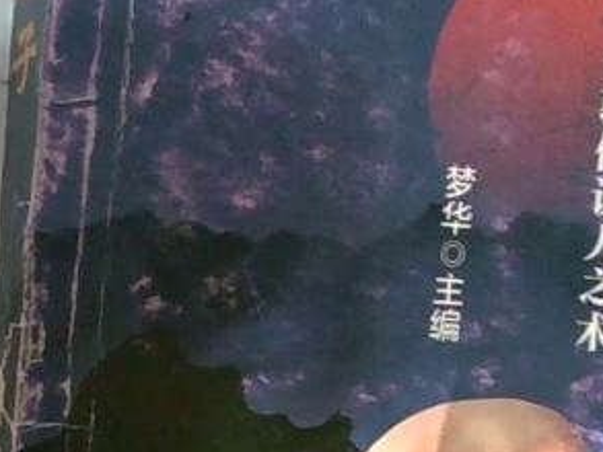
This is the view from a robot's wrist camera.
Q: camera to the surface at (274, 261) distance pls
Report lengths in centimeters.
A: 8.7 cm or so.
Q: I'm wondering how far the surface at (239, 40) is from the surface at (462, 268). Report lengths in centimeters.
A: Close to 3.8 cm.
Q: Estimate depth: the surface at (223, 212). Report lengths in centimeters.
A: I'd estimate 8.4 cm.
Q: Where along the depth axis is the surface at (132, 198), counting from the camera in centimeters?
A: Maybe 7.8 cm.
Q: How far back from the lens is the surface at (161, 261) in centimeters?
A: It's 8.0 cm away.
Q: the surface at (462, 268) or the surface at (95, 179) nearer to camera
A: The surface at (95, 179) is closer.
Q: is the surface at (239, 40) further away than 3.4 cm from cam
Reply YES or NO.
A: YES
